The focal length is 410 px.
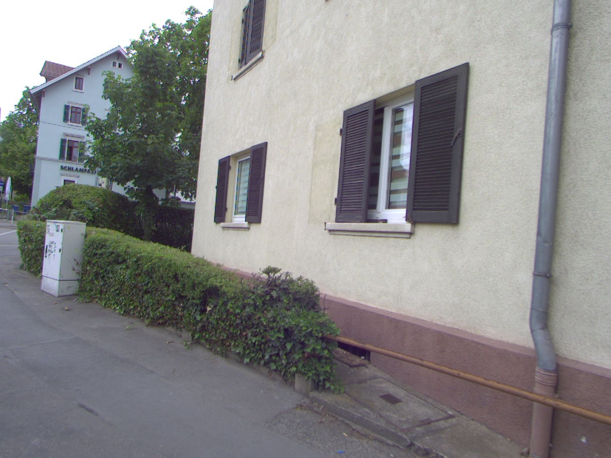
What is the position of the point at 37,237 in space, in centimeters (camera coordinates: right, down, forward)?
(-447, 14, 668)

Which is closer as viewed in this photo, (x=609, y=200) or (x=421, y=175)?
(x=609, y=200)

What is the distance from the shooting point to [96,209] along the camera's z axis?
8.93 m

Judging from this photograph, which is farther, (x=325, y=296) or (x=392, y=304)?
(x=325, y=296)

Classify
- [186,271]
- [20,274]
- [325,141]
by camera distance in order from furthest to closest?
[20,274], [325,141], [186,271]

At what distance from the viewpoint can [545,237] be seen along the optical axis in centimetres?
275

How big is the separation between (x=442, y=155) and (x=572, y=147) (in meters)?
1.07

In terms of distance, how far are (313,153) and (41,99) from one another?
39483mm

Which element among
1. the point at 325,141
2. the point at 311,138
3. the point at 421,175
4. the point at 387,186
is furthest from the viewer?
the point at 311,138

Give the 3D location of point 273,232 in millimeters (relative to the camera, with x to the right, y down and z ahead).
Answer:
(-503, 48, 6387)

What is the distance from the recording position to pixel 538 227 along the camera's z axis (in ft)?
9.65

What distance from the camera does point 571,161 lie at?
2784 millimetres

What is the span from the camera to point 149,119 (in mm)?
10633

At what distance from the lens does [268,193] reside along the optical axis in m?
6.66

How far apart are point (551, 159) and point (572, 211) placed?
356 millimetres

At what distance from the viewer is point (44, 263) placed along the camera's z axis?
650cm

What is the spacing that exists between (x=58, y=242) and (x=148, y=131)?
227 inches

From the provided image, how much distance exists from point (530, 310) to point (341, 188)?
251 centimetres

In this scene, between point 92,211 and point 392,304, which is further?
point 92,211

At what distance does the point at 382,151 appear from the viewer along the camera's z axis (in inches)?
191

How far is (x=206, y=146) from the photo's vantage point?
9757mm

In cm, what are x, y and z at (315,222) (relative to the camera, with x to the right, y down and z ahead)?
(12, -8, 536)

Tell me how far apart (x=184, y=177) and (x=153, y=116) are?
5.63ft
